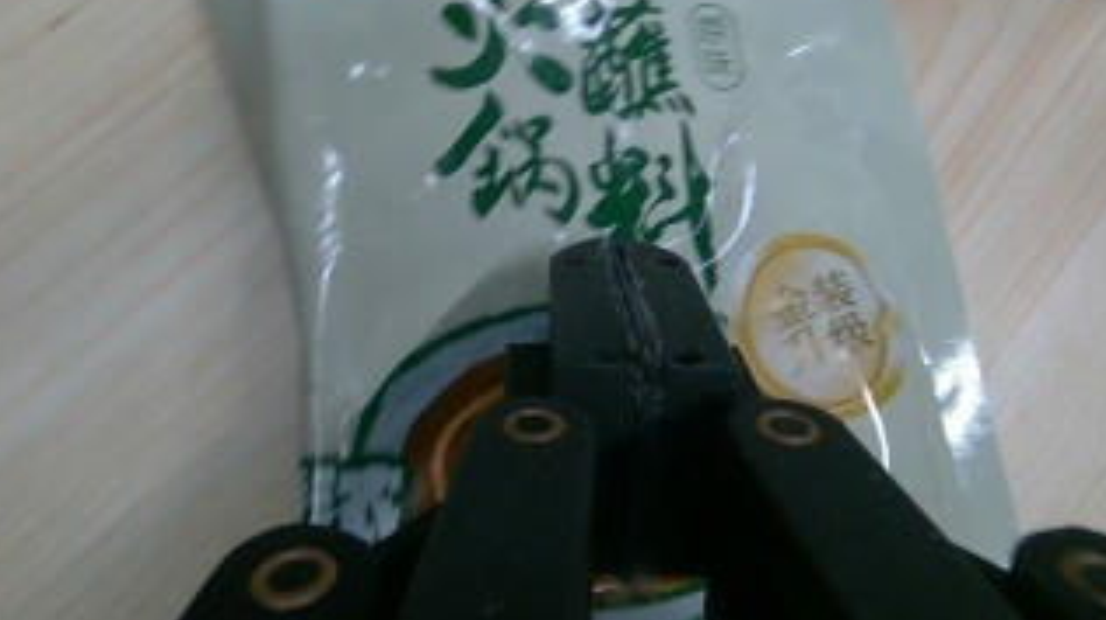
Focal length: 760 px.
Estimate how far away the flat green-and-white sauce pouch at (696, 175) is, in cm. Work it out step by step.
Real size ≈ 11.3 cm
Edges: (293, 260), (920, 129)
Apparent size = √((920 - 293)² + (260 - 129)²) = 641 px
Depth = focal length × real size / apparent size = 760 × 11.3 / 641 = 13.4 cm
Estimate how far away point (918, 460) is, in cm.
11.9
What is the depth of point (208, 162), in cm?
12.7
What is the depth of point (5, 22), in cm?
13.0
